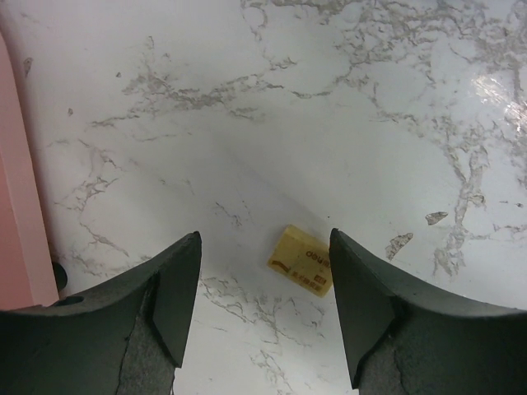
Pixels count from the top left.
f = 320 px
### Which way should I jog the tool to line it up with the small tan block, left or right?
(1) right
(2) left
(1)

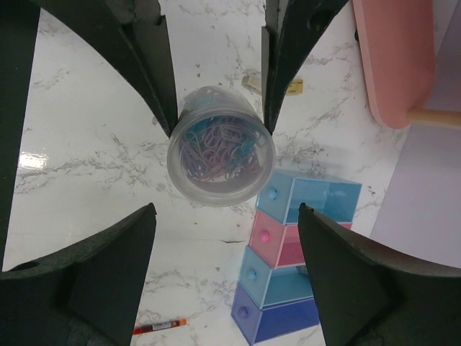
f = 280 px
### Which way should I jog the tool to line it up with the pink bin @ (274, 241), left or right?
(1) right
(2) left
(1)

